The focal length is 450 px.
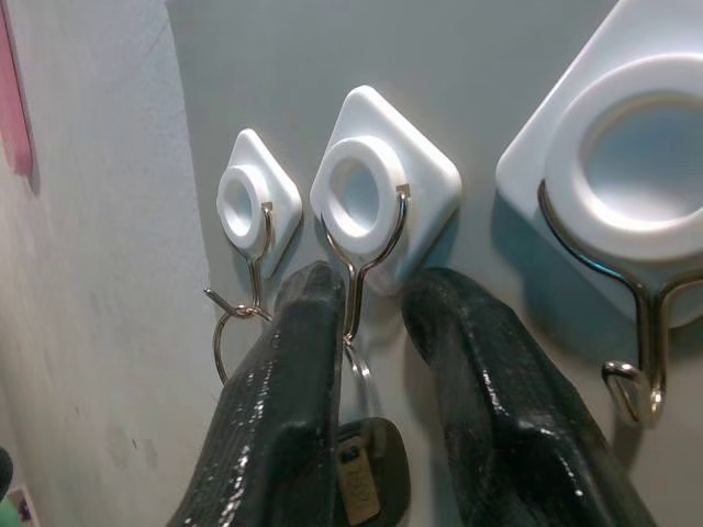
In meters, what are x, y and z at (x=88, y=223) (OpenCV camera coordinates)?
(-0.215, -0.029, 0.361)

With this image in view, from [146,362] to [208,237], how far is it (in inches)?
5.93

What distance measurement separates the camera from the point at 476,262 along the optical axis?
0.318 feet

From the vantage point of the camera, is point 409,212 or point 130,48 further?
point 130,48

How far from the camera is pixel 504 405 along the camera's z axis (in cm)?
6.1

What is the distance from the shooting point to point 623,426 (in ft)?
0.249

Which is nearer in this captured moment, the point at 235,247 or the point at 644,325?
the point at 644,325

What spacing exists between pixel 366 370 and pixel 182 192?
0.137 meters

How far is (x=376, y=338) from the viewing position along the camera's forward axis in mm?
123

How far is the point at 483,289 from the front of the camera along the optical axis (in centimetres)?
9.2

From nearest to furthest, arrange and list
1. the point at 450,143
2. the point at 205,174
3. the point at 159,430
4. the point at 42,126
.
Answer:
the point at 450,143 → the point at 205,174 → the point at 159,430 → the point at 42,126

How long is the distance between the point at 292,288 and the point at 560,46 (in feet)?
0.228

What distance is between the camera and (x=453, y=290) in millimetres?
90

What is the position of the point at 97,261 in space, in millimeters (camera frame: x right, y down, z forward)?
(-207, 3, 359)

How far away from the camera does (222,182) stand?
161mm

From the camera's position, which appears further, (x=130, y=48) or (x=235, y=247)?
(x=130, y=48)

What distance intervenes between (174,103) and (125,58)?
0.068 meters

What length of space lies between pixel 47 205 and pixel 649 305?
1.787 feet

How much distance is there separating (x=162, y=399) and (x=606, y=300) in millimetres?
281

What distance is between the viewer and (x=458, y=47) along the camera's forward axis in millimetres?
90

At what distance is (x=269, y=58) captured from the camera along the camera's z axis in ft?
0.456

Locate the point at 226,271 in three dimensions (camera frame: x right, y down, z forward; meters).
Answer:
(-0.052, 0.005, 0.185)

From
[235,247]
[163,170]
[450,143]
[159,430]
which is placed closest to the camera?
[450,143]
